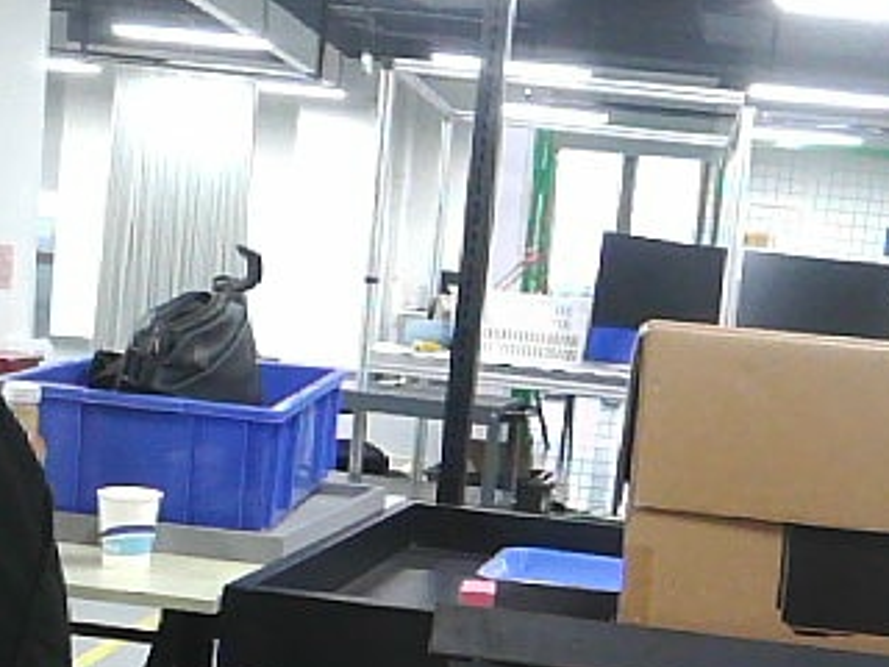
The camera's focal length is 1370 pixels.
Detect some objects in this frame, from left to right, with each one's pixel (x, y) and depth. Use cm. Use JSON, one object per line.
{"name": "white paper cup", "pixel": [126, 515], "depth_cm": 156.3}
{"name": "black backpack", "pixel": [195, 346], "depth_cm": 172.5}
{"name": "blue plastic crate", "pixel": [223, 465], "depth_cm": 166.2}

